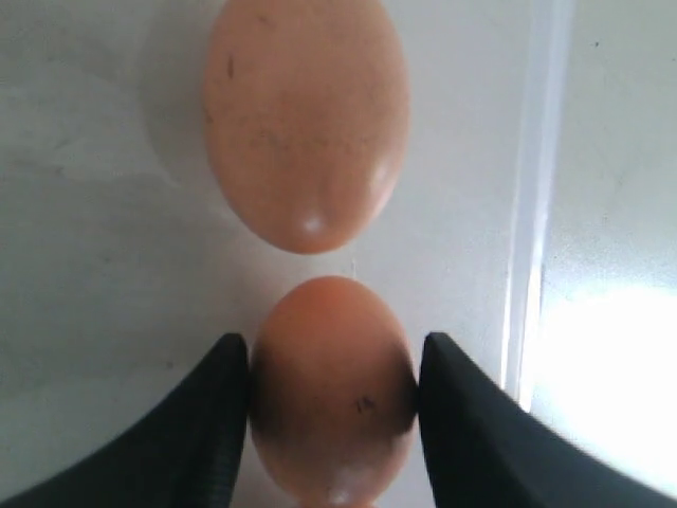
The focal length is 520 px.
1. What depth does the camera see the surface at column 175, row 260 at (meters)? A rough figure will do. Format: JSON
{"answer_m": 0.12}
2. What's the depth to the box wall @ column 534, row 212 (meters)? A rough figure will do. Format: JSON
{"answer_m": 0.18}
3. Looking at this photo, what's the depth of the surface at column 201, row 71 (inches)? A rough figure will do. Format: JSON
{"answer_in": 4}
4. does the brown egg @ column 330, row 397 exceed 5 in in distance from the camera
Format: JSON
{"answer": false}
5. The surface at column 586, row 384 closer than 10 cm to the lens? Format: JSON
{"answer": false}
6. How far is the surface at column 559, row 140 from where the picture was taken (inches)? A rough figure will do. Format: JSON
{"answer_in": 7}
